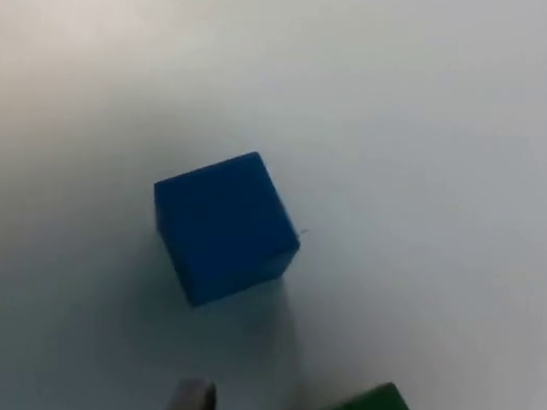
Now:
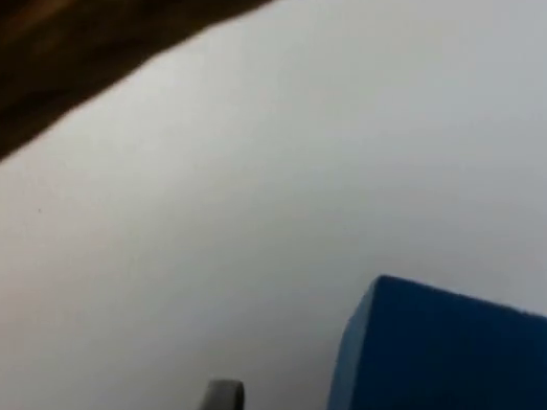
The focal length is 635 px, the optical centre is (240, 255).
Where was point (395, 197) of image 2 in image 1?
[234, 85]
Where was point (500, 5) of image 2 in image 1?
out of view
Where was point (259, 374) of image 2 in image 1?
[140, 168]
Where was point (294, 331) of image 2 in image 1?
[163, 148]
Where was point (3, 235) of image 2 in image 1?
[0, 73]
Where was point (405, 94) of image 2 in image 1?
[252, 26]
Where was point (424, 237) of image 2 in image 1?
[245, 110]
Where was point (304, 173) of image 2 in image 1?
[184, 63]
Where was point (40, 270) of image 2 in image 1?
[20, 95]
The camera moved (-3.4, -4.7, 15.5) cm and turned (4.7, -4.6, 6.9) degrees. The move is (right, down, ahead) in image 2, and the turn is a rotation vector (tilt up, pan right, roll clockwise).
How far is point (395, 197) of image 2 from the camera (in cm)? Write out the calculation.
Match in image 1: (234, 85)
Lens distortion: small
Corrected for the turn = (234, 85) rotated by (-4.7, 4.6, -6.9) degrees = (268, 138)
Disparity in x = 268 - 395 = -127 px
Pixels from centre = 268 - 240 = 28 px
Depth = (focal length * move right - pixels from centre * move ahead) / disparity = (635 * (-3.4) - 28 * 15.5) / (-127) = (-2159 - 434) / (-127) = -2593 / (-127) = 20.4 cm
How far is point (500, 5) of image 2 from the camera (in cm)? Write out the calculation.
Match in image 1: out of view, so can't triangulate
Depth by eye: about 24.0 cm
